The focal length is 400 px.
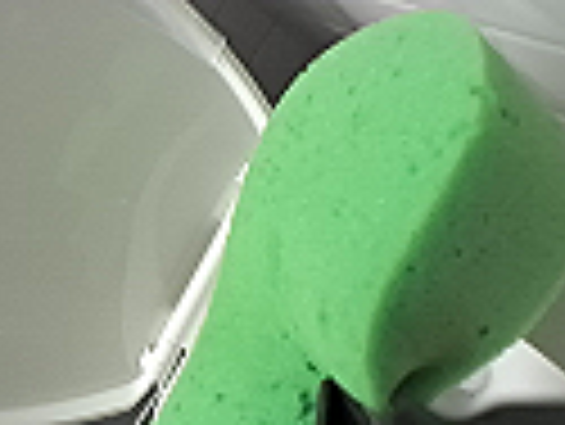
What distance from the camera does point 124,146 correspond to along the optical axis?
0.941 ft

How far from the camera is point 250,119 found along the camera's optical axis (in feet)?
1.038

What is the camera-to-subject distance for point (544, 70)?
0.637 feet

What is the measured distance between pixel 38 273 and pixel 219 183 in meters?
0.151

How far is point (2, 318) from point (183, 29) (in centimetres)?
24.7

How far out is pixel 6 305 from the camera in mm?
290

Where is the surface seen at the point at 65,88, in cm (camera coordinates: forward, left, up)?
(26.0, 14.2, 8.2)

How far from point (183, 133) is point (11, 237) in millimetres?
141

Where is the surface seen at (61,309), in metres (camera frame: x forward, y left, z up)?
(0.309, 0.174, -0.076)

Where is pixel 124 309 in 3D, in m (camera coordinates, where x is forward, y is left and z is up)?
(0.332, 0.133, -0.082)

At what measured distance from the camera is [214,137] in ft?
1.020

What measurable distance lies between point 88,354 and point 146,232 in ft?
0.385

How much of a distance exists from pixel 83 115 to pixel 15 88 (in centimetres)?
4.1

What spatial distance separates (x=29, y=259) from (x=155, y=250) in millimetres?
89

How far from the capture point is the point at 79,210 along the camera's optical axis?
0.290 meters

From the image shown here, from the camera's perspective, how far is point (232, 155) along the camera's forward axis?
0.324 metres

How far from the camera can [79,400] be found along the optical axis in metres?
0.335

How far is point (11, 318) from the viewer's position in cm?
29.4
